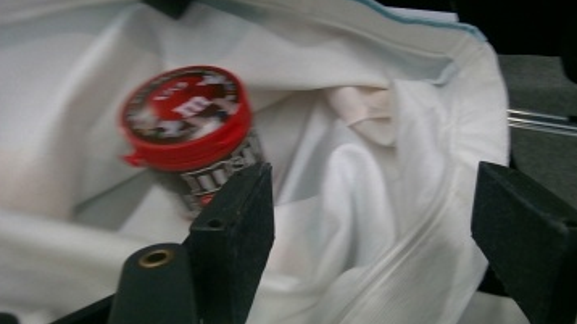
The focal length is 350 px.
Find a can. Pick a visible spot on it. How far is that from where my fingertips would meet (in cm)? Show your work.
Where the fingertips would meet: at (369, 187), depth ≈ 11.2 cm
Can: at (187, 131), depth ≈ 16.5 cm
Ahead = object depth − fingertip depth = 16.5 − 11.2 = 5.3 cm
Right of the fingertips ≈ -8.1 cm
Down from the fingertips ≈ -2.3 cm
Total distance = √(ahead² + right² + down²) = √(5.3² + (-8.1)² + (-2.3)²) = 9.9 cm
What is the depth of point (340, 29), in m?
0.224
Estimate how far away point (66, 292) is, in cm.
15.7
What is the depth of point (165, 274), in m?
0.060
